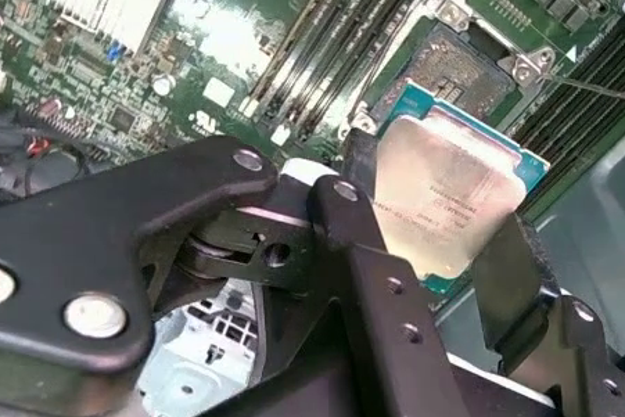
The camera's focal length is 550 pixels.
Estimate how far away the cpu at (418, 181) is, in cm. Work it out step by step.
Real size ≈ 4.0 cm
Edges: (375, 154), (495, 229)
Size in the image = √((495 - 375)² + (229 - 154)²) = 142 px
Depth = focal length · real size / size in the image = 550 · 4.0 / 142 = 15.5 cm
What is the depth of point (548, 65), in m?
0.27
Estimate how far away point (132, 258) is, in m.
0.07
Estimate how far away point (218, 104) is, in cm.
29.1
